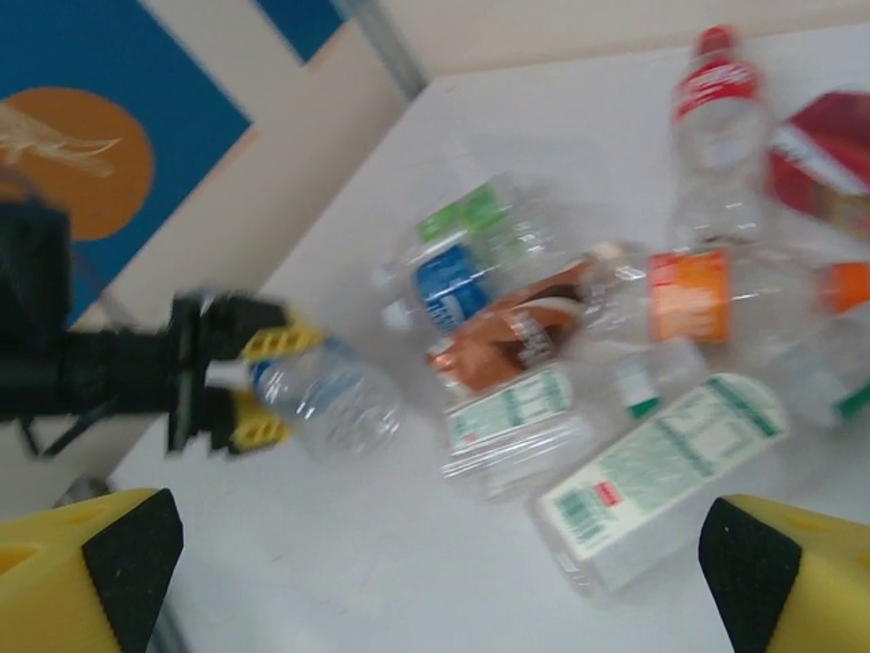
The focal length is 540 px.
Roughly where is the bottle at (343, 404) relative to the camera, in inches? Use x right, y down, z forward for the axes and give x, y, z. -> (-2.4, 2.1, 14.4)
